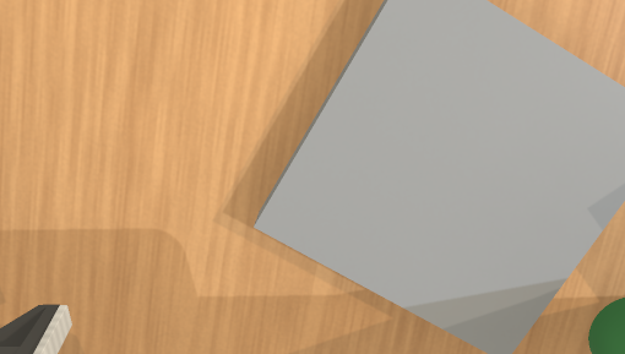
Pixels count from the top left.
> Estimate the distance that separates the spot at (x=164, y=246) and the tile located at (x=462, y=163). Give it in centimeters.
About 5.8 centimetres
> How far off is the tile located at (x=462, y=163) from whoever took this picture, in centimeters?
About 12.2 centimetres
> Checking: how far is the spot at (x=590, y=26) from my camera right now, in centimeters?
About 12.2 centimetres
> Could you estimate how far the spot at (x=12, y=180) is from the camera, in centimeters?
About 13.6 centimetres
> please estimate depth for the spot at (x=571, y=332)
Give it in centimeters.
About 13.9 centimetres
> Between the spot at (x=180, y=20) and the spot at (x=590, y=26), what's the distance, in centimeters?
About 7.1 centimetres
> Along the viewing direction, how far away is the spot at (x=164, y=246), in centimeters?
About 13.8 centimetres
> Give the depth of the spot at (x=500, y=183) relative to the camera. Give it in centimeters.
About 12.3 centimetres
